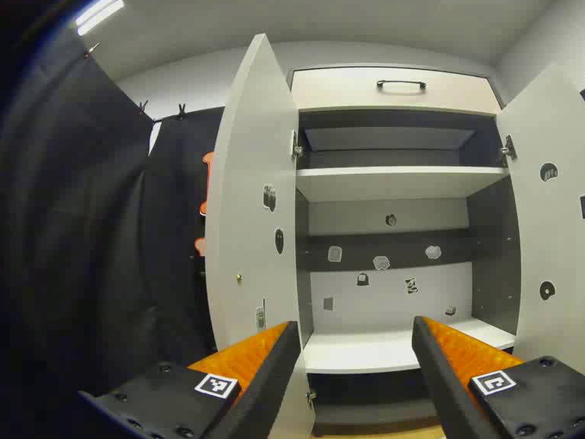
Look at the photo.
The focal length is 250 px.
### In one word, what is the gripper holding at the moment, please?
Nothing

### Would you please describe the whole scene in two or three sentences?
A tall white cabinet stands with its doors swung wide, showing pale shelves and small stickers on its back panel and doors. Black fabric hangs on the left, with some orange objects partly visible beside it. Two orange and black gripper fingers reach in from the bottom of the view.

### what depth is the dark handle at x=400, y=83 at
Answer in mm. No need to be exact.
481 mm

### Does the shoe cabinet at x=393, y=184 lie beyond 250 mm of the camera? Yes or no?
yes

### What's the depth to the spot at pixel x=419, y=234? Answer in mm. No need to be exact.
629 mm

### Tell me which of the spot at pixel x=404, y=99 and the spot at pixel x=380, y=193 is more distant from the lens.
the spot at pixel x=380, y=193

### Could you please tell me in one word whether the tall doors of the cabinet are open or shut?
Open

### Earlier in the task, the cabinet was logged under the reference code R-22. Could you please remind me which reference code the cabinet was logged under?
The cabinet was logged under the reference code R-22.

